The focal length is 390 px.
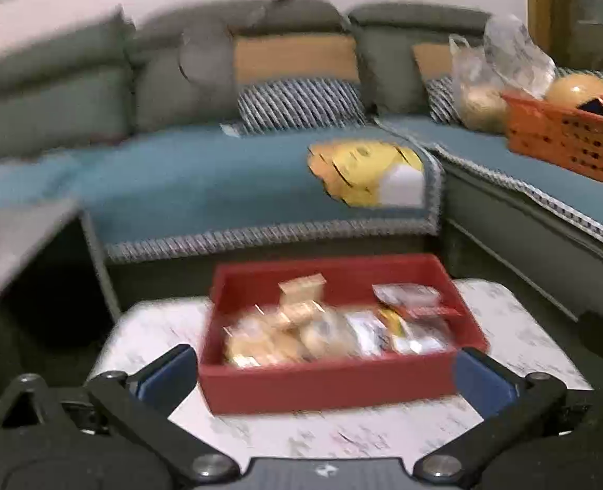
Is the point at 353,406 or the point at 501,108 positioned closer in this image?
the point at 353,406

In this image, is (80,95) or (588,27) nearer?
(80,95)

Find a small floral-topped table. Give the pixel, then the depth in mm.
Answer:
(374, 434), 335 mm

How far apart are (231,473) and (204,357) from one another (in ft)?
1.033

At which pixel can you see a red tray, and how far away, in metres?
(333, 382), 0.337 metres

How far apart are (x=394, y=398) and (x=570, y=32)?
203.5 centimetres

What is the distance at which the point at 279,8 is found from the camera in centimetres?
117.4

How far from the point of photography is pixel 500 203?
60.4 centimetres

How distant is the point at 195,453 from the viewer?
0.063 metres

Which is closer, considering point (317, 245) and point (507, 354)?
point (507, 354)

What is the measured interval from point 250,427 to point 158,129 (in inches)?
41.34

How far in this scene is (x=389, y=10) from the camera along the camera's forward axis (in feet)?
4.025

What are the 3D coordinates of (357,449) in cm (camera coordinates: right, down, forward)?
(5.0, 18.8, 32.2)

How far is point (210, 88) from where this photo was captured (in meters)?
1.109

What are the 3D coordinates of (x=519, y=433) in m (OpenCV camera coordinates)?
(0.044, 0.038, 0.064)

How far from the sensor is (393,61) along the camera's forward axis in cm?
113.6

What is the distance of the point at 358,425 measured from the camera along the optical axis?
34.6cm

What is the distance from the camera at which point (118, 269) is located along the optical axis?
0.697m

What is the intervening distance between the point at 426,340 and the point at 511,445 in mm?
349
